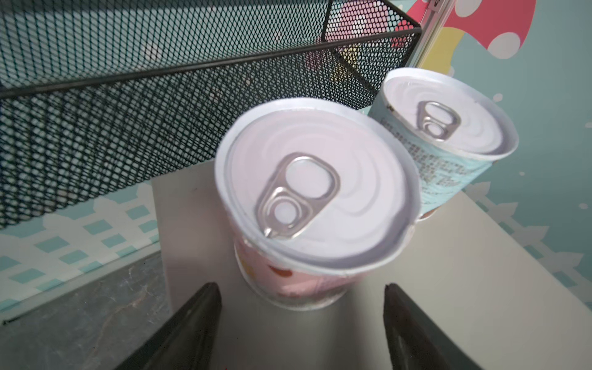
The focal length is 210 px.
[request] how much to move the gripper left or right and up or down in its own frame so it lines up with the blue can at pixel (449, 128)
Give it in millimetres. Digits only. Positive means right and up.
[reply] [78, 61]
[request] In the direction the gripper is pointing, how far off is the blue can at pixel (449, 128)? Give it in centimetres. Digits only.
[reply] 4.3
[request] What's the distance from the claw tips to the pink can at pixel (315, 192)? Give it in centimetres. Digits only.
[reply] 5.3
